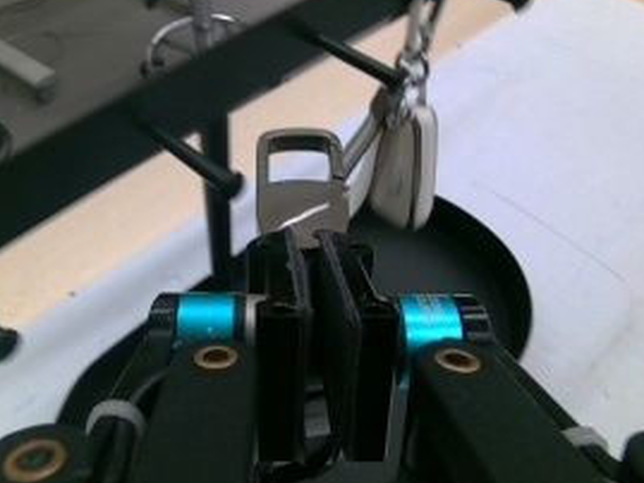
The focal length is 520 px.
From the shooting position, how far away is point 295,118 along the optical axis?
17.89 inches

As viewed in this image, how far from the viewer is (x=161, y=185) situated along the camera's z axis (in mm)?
397

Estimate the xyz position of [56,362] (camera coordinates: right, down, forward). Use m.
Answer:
(-0.156, 0.071, 0.287)

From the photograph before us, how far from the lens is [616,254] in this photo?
37.0cm

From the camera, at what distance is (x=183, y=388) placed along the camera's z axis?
6.3 cm

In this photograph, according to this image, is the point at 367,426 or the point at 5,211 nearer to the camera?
the point at 367,426

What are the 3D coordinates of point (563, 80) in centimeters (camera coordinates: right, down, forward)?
(20.6, -13.9, 47.9)

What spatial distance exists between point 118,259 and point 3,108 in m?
1.25

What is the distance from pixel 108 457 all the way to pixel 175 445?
0.01 meters

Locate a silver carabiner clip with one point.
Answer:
(300, 180)

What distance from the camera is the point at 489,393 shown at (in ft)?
0.22

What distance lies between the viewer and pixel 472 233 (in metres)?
0.34

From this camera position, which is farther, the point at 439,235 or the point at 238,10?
the point at 238,10

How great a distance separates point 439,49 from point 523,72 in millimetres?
77

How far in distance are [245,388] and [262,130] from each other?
39.7 centimetres

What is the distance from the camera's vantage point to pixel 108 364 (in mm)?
264

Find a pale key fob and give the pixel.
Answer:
(408, 163)

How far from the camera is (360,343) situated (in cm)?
8.1
